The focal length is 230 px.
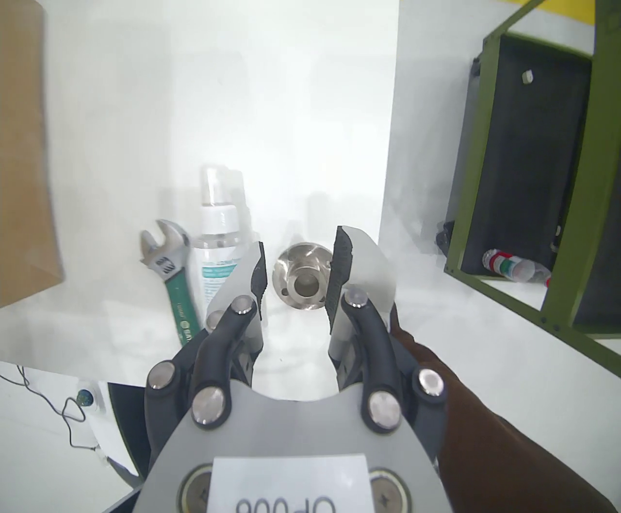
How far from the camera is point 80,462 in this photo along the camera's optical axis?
1118 millimetres

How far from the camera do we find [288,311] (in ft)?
0.66

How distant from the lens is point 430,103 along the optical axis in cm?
68.3

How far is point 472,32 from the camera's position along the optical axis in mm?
624

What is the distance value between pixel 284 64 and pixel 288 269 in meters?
0.15

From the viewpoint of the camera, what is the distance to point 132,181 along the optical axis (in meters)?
0.19

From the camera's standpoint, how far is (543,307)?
0.39 metres

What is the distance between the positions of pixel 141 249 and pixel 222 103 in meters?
0.13

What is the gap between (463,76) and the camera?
655 mm

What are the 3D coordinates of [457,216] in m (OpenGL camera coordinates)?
(0.459, 0.090, -0.664)

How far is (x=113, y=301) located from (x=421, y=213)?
0.81 metres

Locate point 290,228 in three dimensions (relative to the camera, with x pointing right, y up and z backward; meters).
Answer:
(-0.009, 0.015, -0.185)

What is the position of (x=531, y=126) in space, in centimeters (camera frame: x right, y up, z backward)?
(62.6, 32.9, -57.0)

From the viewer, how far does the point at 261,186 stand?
0.18 metres

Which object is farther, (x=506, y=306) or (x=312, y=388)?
(x=506, y=306)

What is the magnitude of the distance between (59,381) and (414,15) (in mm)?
2037

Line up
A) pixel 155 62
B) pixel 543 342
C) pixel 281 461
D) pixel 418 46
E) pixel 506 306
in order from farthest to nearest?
pixel 543 342, pixel 418 46, pixel 506 306, pixel 155 62, pixel 281 461

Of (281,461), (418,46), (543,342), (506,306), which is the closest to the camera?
(281,461)

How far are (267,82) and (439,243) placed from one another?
0.76 m

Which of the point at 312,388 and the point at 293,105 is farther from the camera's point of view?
the point at 312,388

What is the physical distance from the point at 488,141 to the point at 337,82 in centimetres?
66.1

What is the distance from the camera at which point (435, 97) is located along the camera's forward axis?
677 millimetres

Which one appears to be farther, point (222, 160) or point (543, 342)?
point (543, 342)
